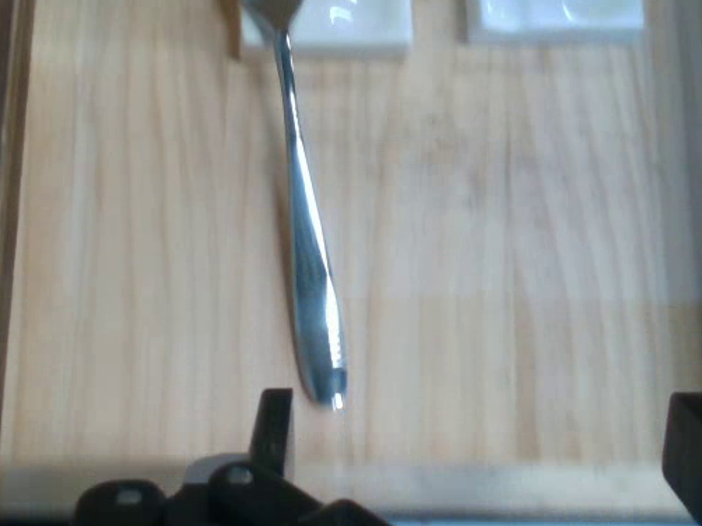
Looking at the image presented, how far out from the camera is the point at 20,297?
34.5cm

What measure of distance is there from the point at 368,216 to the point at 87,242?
0.394 feet

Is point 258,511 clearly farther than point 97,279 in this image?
No

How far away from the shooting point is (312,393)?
0.347 m

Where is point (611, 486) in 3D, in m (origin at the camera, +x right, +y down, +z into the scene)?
(0.106, 0.091, 0.351)

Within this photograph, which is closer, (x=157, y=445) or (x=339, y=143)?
(x=157, y=445)

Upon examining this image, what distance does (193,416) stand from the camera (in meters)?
0.342

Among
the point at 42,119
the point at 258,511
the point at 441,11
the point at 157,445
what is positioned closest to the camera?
the point at 258,511

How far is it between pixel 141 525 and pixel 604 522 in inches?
10.92

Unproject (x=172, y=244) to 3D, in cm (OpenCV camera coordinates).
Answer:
(-7.6, -0.8, 35.7)

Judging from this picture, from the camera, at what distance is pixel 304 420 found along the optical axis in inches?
13.59

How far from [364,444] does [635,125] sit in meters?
0.189

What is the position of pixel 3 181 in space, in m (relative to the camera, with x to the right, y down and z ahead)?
(-0.101, -0.024, 0.246)

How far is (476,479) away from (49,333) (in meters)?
0.184

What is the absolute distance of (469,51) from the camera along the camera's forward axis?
1.280ft

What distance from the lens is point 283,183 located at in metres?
0.367

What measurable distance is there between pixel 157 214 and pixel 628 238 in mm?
205

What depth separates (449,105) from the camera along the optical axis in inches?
15.10

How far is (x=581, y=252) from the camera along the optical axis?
1.227ft

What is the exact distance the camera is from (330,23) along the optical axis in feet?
1.210

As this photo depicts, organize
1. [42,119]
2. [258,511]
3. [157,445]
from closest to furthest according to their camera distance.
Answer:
[258,511] < [157,445] < [42,119]

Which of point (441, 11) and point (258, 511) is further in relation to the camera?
point (441, 11)

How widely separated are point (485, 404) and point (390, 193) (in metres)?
0.099
